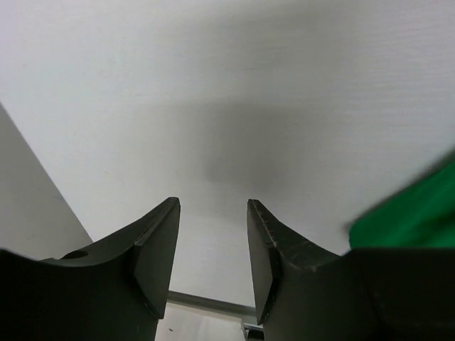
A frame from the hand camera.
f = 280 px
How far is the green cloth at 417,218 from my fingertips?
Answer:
It measures 125 millimeters.
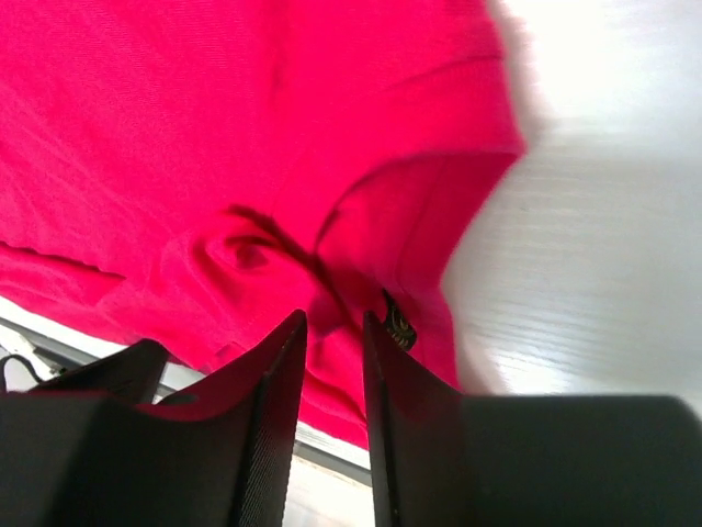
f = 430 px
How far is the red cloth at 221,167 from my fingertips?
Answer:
It measures 65 millimeters.
